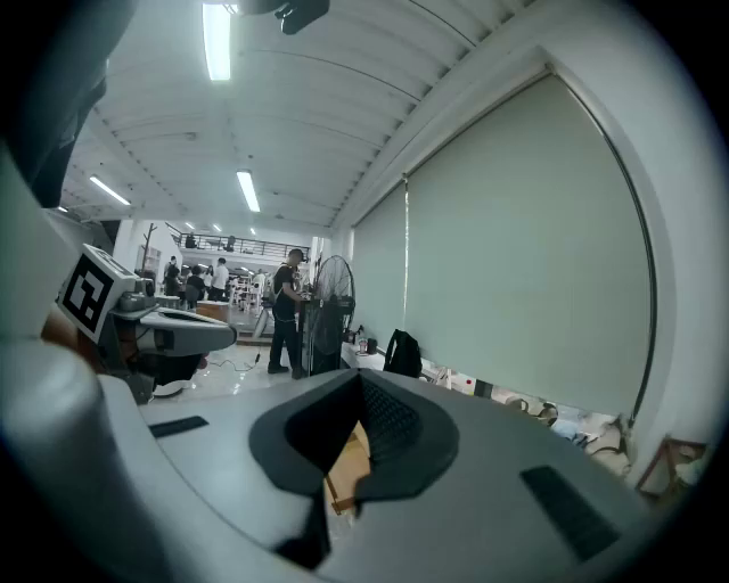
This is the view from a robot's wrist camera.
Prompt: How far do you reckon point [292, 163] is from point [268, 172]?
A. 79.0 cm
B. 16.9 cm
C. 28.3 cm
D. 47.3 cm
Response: D

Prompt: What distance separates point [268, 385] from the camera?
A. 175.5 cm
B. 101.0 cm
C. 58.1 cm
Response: A

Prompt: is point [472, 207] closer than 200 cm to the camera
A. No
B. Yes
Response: B

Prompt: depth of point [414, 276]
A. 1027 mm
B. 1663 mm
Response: B

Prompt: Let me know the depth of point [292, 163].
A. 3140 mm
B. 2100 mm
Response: B

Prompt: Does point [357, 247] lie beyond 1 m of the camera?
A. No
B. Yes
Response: B

